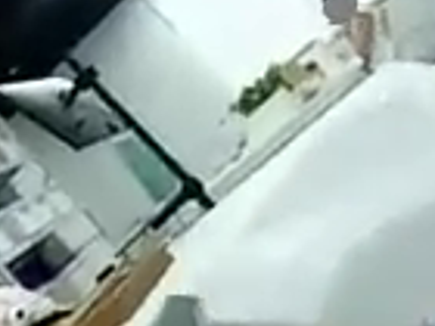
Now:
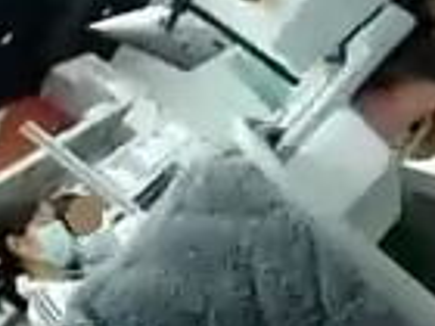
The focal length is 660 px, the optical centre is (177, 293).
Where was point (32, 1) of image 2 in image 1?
out of view
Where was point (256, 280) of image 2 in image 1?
moved
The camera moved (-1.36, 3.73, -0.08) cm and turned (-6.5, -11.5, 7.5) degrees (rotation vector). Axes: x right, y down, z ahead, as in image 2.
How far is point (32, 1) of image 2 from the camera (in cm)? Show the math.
Match in image 1: out of view, so can't triangulate
Estimated depth ≈ 411.8 cm
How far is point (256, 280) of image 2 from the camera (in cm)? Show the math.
Match in image 1: it moved, so can't triangulate
Estimated depth ≈ 15.1 cm
